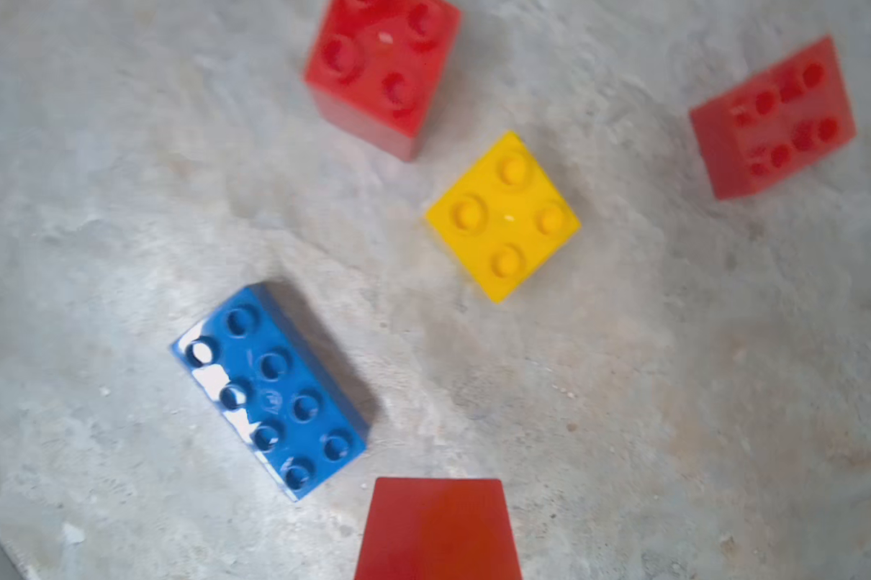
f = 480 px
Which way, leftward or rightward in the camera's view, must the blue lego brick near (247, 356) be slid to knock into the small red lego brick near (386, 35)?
rightward
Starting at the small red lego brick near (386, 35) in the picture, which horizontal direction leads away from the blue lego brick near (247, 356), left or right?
right
